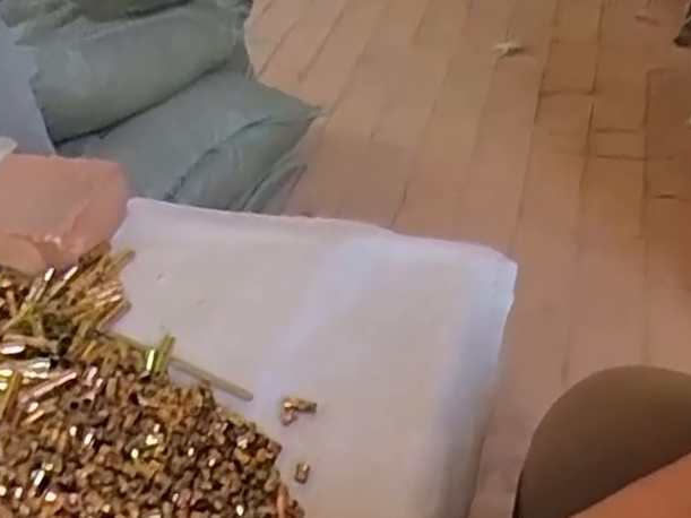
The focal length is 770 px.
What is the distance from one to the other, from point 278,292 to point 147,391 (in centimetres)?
12.8

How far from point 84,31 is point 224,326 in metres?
0.554

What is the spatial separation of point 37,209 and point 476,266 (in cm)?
36.9

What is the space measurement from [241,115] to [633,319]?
29.21 inches

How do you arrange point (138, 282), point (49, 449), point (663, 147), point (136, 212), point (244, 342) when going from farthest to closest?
point (663, 147), point (136, 212), point (138, 282), point (244, 342), point (49, 449)

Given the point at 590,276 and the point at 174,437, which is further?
the point at 590,276

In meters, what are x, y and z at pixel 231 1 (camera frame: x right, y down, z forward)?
(-0.179, -0.403, 1.201)

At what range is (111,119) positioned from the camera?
1094 millimetres

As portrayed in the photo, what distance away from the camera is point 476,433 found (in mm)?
516

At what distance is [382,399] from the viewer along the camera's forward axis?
531mm

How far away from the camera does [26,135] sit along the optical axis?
0.911 meters

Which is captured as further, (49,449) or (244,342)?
(244,342)

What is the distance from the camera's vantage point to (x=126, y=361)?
55.6 cm

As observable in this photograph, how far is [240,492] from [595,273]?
101.6 cm

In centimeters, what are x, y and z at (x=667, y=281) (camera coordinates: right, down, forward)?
(55.8, 3.8, 133.0)

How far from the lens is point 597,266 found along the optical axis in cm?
135.4

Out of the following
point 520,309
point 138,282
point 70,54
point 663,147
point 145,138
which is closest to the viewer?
point 138,282

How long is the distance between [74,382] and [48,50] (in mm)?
540

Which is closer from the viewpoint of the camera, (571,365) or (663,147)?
(571,365)

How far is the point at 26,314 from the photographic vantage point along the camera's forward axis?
575mm

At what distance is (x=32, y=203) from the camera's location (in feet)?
2.121

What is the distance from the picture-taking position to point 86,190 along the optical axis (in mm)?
654

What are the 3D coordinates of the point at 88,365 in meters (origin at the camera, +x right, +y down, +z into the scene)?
(-0.179, 0.074, 0.533)
